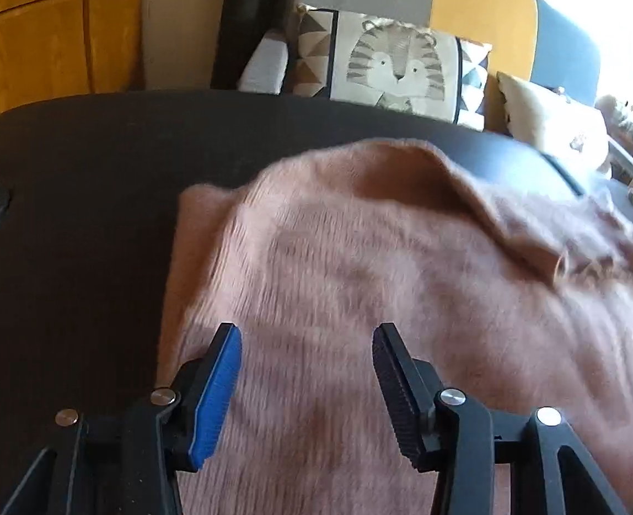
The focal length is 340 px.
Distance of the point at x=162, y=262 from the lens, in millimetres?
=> 174 millimetres.
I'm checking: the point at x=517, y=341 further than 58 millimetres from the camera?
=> Yes.
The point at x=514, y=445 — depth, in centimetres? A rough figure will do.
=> 6 centimetres.
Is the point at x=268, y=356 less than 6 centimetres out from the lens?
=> No.
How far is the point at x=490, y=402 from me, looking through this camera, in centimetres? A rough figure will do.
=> 12 centimetres.
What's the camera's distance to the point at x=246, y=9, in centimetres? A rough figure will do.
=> 71 centimetres.
